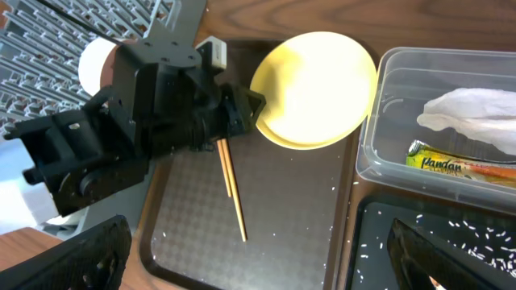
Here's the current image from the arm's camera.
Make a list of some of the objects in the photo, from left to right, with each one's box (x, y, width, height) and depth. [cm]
- gray dish rack: [0, 0, 173, 135], 61.0 cm
- black tray: [139, 40, 216, 250], 36.7 cm
- yellow plate: [251, 32, 126, 118], 40.1 cm
- black tray: [345, 193, 171, 97], 31.6 cm
- clear plastic container: [356, 48, 160, 166], 31.6 cm
- yellow snack packet: [406, 140, 110, 48], 32.0 cm
- white tissue: [417, 89, 99, 66], 29.5 cm

